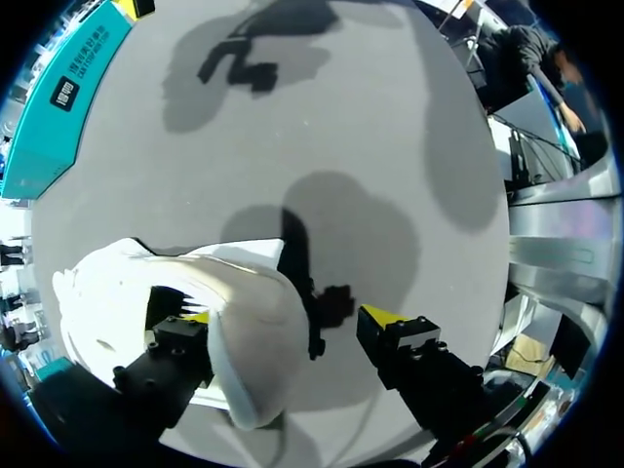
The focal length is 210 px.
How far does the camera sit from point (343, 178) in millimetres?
161

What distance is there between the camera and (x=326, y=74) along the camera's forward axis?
15.8 cm

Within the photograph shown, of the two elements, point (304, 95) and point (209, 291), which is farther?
point (304, 95)

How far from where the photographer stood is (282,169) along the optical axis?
160 millimetres

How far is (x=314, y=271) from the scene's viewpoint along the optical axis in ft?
0.533

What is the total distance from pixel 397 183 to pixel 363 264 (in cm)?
7.6

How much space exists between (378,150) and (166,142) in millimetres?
202

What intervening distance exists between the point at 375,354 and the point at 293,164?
0.471 ft

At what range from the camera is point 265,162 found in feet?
0.523

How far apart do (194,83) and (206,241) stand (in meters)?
0.172

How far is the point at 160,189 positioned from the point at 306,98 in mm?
159

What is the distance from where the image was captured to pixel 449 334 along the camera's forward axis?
168 millimetres

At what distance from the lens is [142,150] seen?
0.507 feet

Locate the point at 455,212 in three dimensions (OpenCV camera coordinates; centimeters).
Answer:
(15.0, -2.1, 16.4)

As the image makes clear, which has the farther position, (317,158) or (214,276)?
(317,158)

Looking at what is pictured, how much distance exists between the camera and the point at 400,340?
0.061 m

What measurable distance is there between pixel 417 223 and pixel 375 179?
2.14 inches

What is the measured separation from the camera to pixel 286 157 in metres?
0.160

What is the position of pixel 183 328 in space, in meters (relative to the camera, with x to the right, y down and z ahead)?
(-0.048, 0.038, 0.066)

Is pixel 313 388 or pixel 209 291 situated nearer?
pixel 209 291

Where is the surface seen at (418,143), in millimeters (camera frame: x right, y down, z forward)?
(108, -85, 162)
